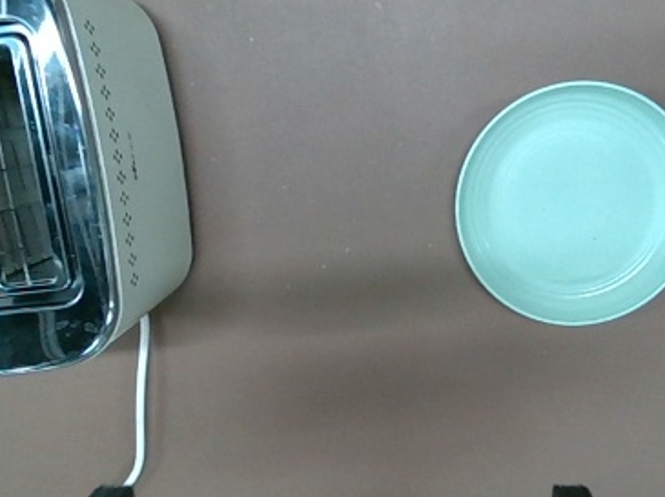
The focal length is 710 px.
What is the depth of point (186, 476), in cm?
63.9
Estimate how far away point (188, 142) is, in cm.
58.5
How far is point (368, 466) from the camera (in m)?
0.635
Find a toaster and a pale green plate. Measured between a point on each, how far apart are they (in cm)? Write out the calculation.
Toaster: at (113, 153), depth ≈ 43.4 cm
Pale green plate: at (580, 201), depth ≈ 58.5 cm
Offset in the image plane ≈ 32.8 cm
Depth offset = 58.5 − 43.4 = 15.1 cm
Distance = √(offset in the image plane² + depth offset²) = √(32.8² + 15.1²) = 36.1 cm
